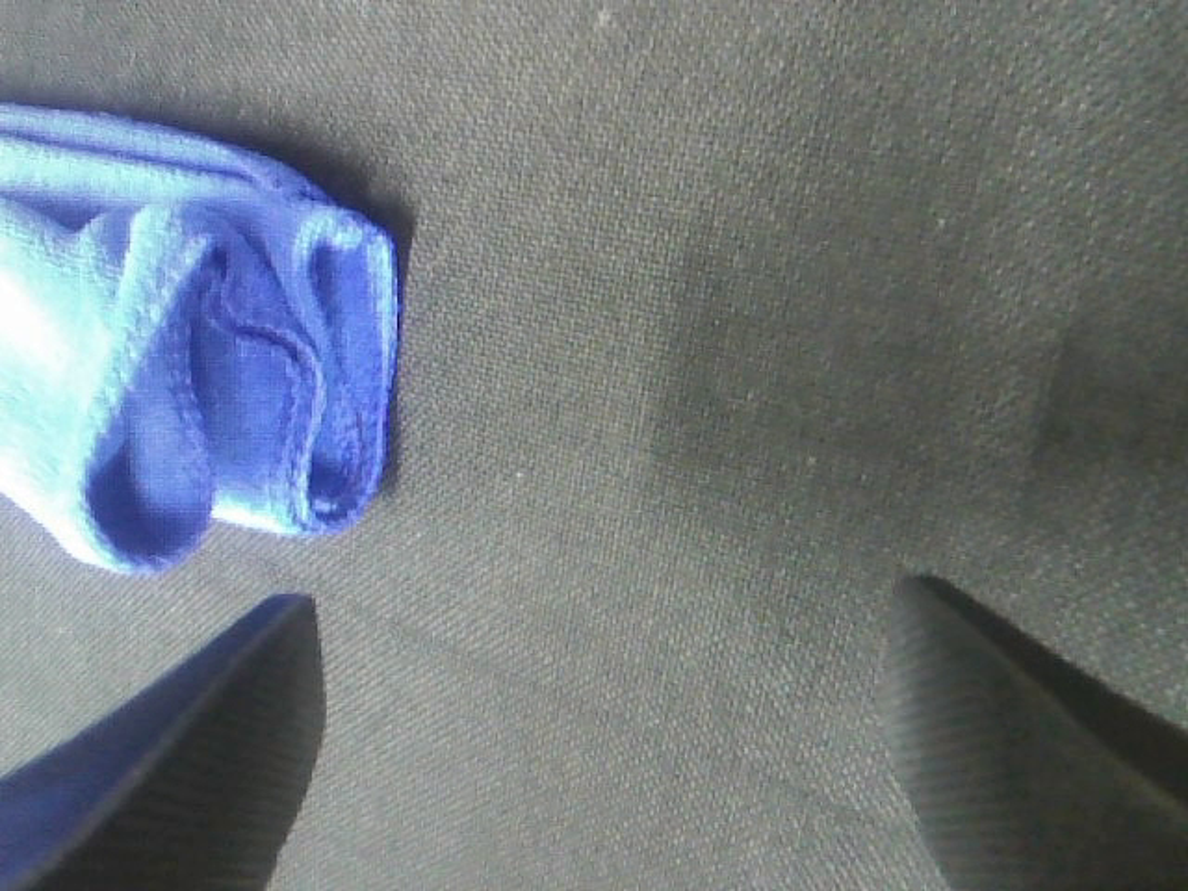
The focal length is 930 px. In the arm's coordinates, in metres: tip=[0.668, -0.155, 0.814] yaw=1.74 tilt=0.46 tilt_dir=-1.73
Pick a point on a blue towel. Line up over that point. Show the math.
Blue towel: pixel (229, 353)
Spot straight below the gripper: (728, 514)
Error right in the image: about -0.090 m
Error up in the image: about 0.030 m
Image right, in the arm's axes = (cos(yaw), sin(yaw)) = (cos(1.74), sin(1.74)) = (-0.168, 0.986)
Image up, in the arm's axes = (-sin(yaw), cos(yaw)) = (-0.986, -0.168)
Move = error right * image right + error up * image up = -0.090 * (-0.168, 0.986) + 0.030 * (-0.986, -0.168) = (-0.014, -0.094) m
Goal = tip + move = (0.668, -0.155) + (-0.014, -0.094) = (0.654, -0.249) m
Length of the move = sqrt((-0.014)^2 + (-0.094)^2) = 0.095 m
Lined up before the move (within 0.02 m)? 0.095 >= 0.02, so no
